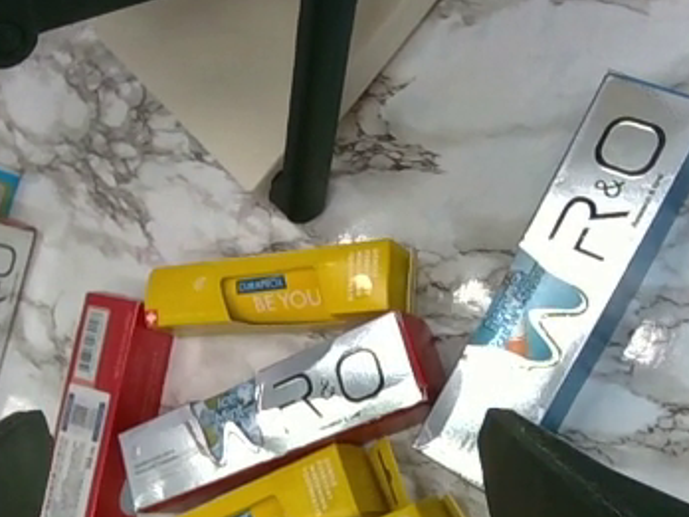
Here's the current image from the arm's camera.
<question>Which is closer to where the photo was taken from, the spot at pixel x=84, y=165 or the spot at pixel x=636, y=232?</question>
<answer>spot at pixel x=636, y=232</answer>
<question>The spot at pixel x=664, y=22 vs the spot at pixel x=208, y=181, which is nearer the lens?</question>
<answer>spot at pixel x=664, y=22</answer>
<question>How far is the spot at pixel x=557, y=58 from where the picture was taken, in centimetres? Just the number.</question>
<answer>40.4</answer>
